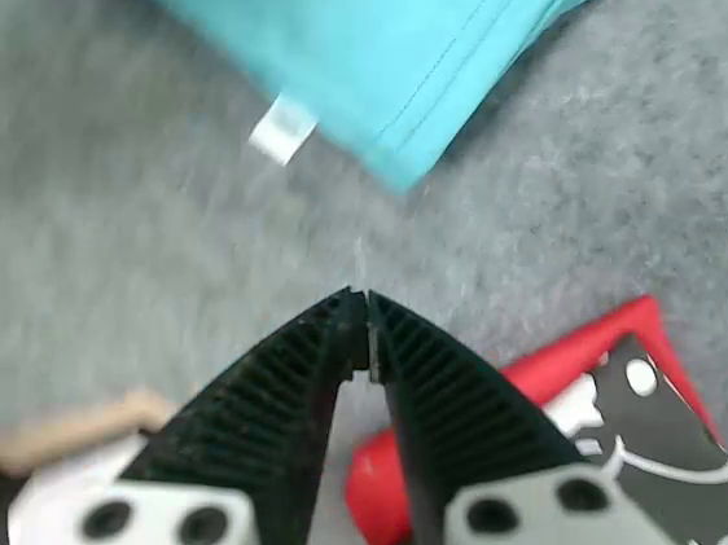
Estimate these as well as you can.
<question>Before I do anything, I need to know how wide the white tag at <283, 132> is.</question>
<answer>1.6 cm</answer>
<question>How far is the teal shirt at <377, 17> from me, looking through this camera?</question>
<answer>19.3 cm</answer>
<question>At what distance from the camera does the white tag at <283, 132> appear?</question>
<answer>20.4 cm</answer>
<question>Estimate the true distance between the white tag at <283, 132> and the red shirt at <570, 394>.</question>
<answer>14.0 cm</answer>
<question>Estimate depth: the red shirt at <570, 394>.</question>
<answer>21.7 cm</answer>
